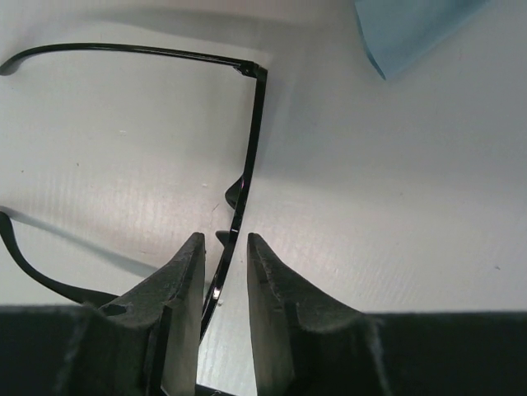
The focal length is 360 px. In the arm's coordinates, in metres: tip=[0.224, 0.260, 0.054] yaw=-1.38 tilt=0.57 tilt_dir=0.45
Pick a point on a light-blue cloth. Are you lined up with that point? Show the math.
Light-blue cloth: at (404, 25)
Where the gripper would land: (240, 199)
Error right in the picture: about 0.070 m
Error up in the picture: about 0.085 m
Picture right, in the arm's axes = (cos(yaw), sin(yaw)) = (cos(-1.38), sin(-1.38)) = (0.190, -0.982)
Picture up, in the arm's axes = (-sin(yaw), cos(yaw)) = (0.982, 0.190)
Move = error right * picture right + error up * picture up = 0.070 * (0.190, -0.982) + 0.085 * (0.982, 0.190) = (0.097, -0.053) m
New position = tip + move = (0.224, 0.260) + (0.097, -0.053) = (0.321, 0.207) m
Distance to move = sqrt(0.097^2 + (-0.053)^2) = 0.111 m
Lined up (within 0.02 m)? 0.111 >= 0.02, so no
